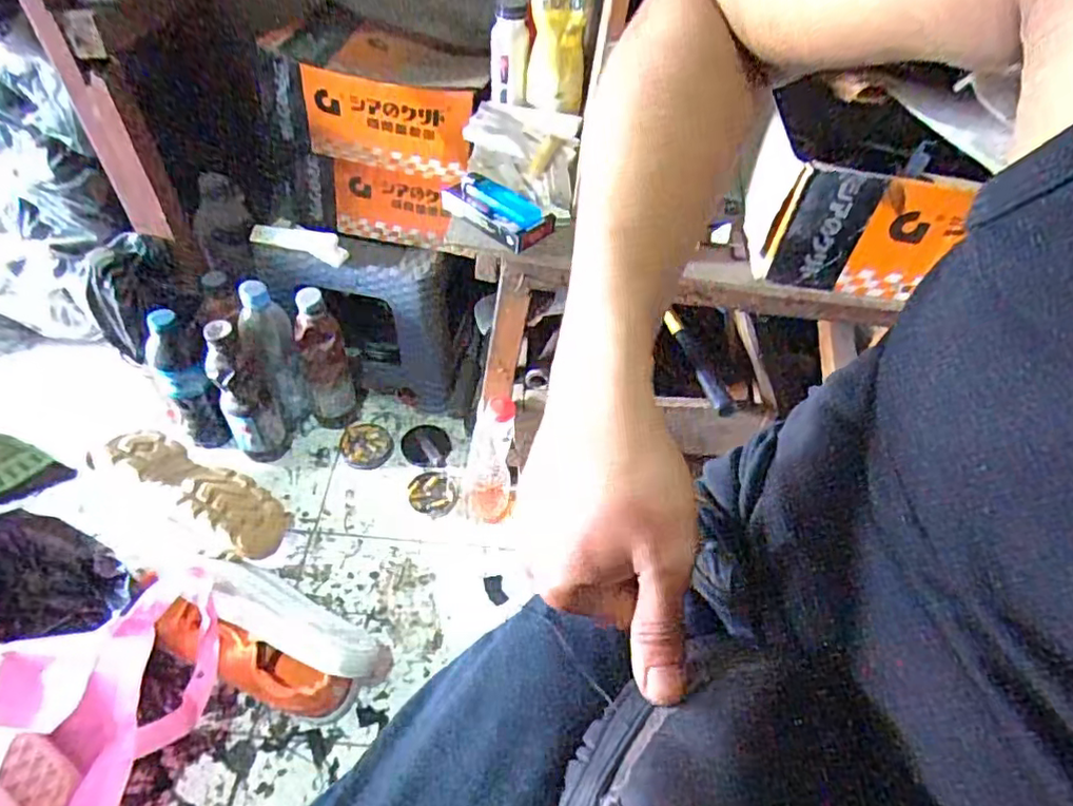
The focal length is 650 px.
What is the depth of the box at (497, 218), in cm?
58.2
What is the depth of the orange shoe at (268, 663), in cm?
72.9
